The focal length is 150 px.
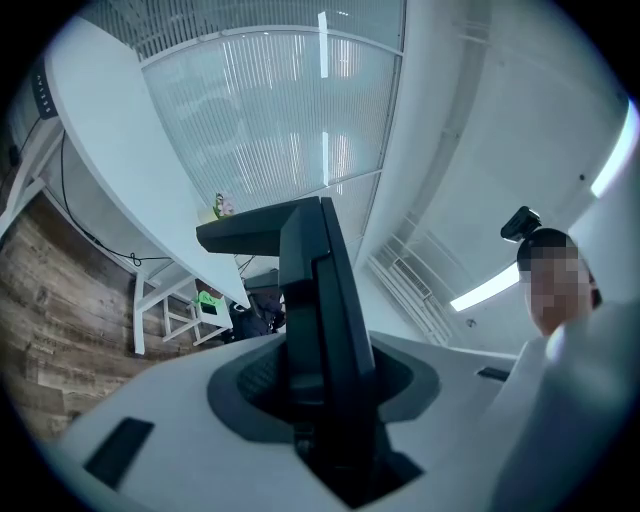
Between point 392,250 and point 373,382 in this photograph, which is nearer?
point 373,382

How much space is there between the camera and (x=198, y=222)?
53.4 centimetres

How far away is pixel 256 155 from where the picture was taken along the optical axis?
0.738m

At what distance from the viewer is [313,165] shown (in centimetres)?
98.9

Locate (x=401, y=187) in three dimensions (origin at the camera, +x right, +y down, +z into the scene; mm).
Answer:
(1082, -920, 1779)

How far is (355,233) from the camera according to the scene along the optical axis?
2097 mm

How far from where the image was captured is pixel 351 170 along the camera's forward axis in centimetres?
120.9

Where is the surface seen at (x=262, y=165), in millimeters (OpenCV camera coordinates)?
(-354, -552, 804)

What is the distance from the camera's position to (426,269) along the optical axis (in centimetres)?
253.0

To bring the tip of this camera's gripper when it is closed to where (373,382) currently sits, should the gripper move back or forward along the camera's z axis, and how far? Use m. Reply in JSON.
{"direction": "back", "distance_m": 0.047}

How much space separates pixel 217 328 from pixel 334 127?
2.119 meters

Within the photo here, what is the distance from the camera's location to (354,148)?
104.8cm

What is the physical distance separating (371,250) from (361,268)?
0.578m

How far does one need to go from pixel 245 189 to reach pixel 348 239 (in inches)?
59.97

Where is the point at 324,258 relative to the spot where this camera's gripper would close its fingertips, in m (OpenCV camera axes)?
(-0.005, -0.052, -0.010)

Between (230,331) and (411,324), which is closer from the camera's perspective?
(230,331)

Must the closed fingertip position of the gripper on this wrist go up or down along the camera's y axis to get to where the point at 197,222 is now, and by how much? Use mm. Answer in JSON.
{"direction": "up", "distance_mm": 194}

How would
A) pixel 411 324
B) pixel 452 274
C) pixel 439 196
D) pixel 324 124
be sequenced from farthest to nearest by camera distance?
pixel 411 324
pixel 452 274
pixel 439 196
pixel 324 124

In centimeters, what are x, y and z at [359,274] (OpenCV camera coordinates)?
(85.3, 41.0, 324.2)

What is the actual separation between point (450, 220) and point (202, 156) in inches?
109.80

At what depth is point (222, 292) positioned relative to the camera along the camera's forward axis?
1.636ft

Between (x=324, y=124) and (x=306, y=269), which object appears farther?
(x=324, y=124)

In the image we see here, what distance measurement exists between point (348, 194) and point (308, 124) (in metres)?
0.774

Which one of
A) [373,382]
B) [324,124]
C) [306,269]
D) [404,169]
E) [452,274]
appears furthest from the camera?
[452,274]

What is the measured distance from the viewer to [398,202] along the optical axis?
6.706ft

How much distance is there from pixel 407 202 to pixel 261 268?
2.407 meters

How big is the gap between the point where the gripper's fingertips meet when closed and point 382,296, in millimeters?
3268
